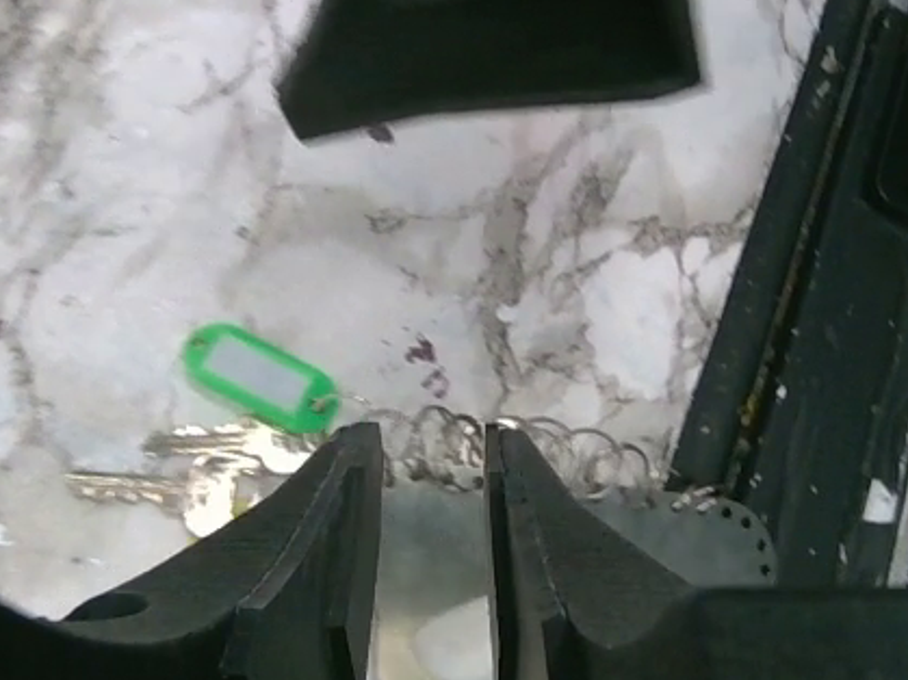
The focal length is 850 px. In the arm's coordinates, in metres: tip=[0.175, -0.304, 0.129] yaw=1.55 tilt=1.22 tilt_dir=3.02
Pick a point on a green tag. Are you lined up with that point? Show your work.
Green tag: at (265, 380)
Going straight down, the gripper lands at: (339, 523)
Gap right in the picture ~ -0.026 m
Gap up in the picture ~ 0.041 m
Picture right, in the arm's axes = (cos(yaw), sin(yaw)) = (cos(1.55), sin(1.55)) = (0.021, 1.000)
Picture up, in the arm's axes = (-sin(yaw), cos(yaw)) = (-1.000, 0.021)
Move = gap right * picture right + gap up * picture up = -0.026 * (0.021, 1.000) + 0.041 * (-1.000, 0.021) = (-0.042, -0.025) m
Target = tip + move = (0.175, -0.304) + (-0.042, -0.025) = (0.133, -0.329) m
Distance to move = sqrt((-0.042)**2 + (-0.025)**2) = 0.049 m
Lined up (within 0.02 m)? 0.049 >= 0.02, so no
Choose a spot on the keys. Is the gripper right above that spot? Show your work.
Keys: at (213, 499)
Going straight down, the gripper lands at: (339, 523)
Gap right in the picture ~ -0.037 m
Gap up in the picture ~ 0.005 m
Picture right, in the arm's axes = (cos(yaw), sin(yaw)) = (cos(1.55), sin(1.55)) = (0.021, 1.000)
Picture up, in the arm's axes = (-sin(yaw), cos(yaw)) = (-1.000, 0.021)
Move = gap right * picture right + gap up * picture up = -0.037 * (0.021, 1.000) + 0.005 * (-1.000, 0.021) = (-0.006, -0.037) m
Target = tip + move = (0.175, -0.304) + (-0.006, -0.037) = (0.169, -0.341) m
Distance to move = sqrt((-0.006)**2 + (-0.037)**2) = 0.037 m
Lined up (within 0.02 m)? 0.037 >= 0.02, so no
